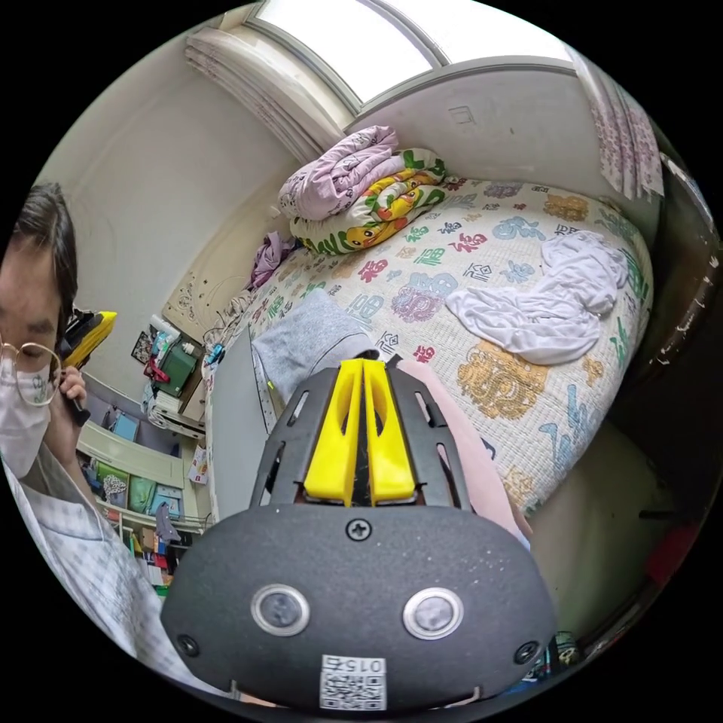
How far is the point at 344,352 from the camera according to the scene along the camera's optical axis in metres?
0.411

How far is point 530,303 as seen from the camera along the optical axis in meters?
0.328

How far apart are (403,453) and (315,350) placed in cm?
39.4

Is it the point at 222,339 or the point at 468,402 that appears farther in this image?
the point at 222,339

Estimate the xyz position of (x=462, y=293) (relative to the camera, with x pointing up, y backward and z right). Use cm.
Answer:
(17.2, -43.8, 22.9)

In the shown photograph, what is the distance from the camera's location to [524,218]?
43.1cm

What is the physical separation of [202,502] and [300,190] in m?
2.602

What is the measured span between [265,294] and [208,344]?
653 mm

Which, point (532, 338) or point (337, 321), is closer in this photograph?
point (532, 338)

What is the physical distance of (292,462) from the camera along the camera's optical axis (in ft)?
0.217

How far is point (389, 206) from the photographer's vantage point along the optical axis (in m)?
0.649

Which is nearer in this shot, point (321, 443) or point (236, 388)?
point (321, 443)

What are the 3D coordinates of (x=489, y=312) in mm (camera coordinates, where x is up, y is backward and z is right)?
(116, -383, 262)

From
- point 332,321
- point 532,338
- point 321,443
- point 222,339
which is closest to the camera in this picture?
point 321,443

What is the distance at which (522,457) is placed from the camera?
0.845 feet

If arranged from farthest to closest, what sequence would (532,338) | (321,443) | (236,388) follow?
(236,388) → (532,338) → (321,443)

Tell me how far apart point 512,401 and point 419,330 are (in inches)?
9.85

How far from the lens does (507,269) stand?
15.94 inches

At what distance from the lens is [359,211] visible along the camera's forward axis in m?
0.646

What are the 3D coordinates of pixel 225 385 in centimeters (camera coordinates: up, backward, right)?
(-9.2, -98.9, -73.0)

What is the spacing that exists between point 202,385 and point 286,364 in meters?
1.462

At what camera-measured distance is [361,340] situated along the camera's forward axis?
42.1 centimetres

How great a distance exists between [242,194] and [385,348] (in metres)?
1.912
